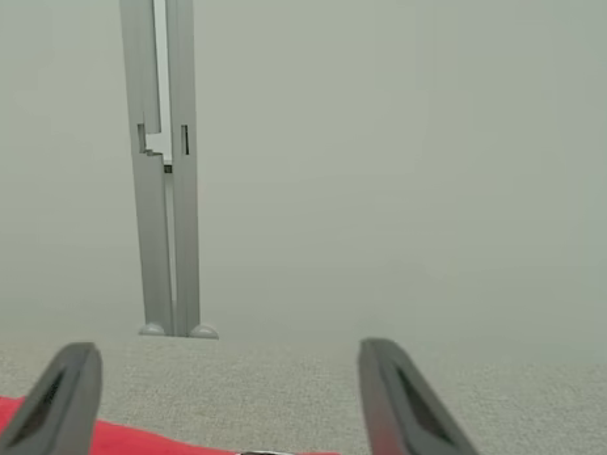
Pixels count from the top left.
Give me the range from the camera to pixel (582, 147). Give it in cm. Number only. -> 77.5
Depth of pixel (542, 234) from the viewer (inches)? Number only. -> 31.6
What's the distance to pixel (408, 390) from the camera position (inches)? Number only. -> 3.9
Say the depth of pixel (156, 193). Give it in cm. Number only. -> 81.2
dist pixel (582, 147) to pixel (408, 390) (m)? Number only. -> 0.742
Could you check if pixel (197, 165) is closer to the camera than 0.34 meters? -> No.
